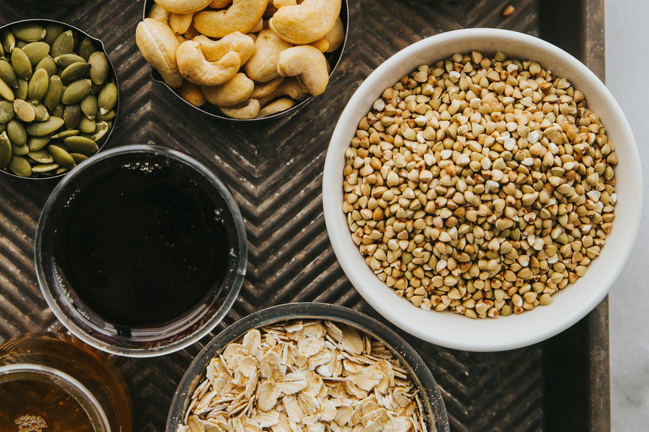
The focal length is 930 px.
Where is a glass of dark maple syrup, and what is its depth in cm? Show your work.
Position in the image: (140, 249)
Edge pixels: (47, 298), (236, 203)
Span in pixels = √((236 - 47)² + (298 - 203)²) = 212 px
Physical span ≈ 7.1 cm
Distance = focal length · physical span / span in pixels = 930 · 7.1 / 212 = 31.1 cm
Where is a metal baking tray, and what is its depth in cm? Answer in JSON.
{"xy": [267, 165], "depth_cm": 33.1}
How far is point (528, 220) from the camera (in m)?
0.295
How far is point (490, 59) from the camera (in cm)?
31.0
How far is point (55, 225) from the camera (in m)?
0.314
